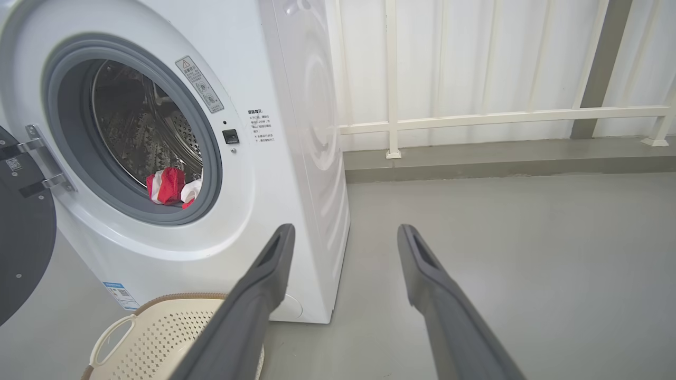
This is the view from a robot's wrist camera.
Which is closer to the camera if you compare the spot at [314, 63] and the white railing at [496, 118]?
the spot at [314, 63]
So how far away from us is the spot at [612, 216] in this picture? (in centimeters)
75.2 centimeters
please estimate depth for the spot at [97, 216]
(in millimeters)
516 millimeters
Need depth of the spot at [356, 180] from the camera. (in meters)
1.234 meters
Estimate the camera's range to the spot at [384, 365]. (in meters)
0.501 meters
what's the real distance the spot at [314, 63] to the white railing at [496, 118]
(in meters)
0.956 meters
